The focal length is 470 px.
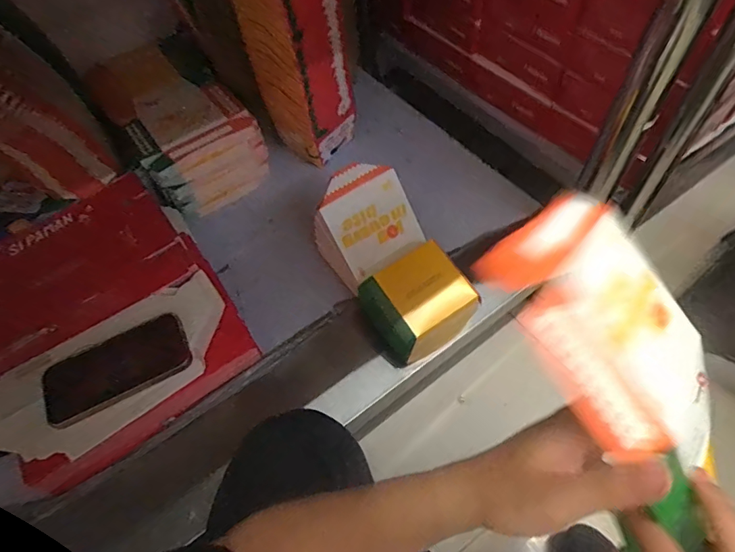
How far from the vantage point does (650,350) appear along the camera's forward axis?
0.280 m

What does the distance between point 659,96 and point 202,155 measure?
57.0 centimetres

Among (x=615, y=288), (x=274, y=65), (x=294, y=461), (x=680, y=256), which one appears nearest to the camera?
(x=615, y=288)

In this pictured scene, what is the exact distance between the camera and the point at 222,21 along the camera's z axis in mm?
733

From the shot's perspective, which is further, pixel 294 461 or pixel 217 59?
pixel 217 59

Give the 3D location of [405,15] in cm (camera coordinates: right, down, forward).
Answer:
(7.4, -50.5, 91.2)

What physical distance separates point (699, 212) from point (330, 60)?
735 mm

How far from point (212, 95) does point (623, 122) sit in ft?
2.049

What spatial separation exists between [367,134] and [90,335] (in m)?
0.559

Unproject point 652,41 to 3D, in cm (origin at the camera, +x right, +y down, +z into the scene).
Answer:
(25.8, -21.2, 42.3)

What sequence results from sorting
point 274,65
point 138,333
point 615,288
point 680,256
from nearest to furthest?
1. point 615,288
2. point 138,333
3. point 274,65
4. point 680,256

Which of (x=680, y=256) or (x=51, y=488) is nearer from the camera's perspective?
(x=51, y=488)

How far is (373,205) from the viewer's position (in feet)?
1.880

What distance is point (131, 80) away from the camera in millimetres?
706

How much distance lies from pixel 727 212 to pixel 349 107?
722mm

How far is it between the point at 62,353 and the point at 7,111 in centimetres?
33.6

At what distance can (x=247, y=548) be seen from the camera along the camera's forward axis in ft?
1.189

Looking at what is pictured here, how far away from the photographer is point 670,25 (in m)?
0.406

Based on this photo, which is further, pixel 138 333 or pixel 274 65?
pixel 274 65

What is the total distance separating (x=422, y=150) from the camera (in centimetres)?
88.6

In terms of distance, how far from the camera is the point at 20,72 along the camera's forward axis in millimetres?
523

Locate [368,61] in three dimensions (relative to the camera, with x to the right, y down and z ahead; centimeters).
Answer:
(0.3, -47.5, 104.4)

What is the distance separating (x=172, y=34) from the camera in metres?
0.752
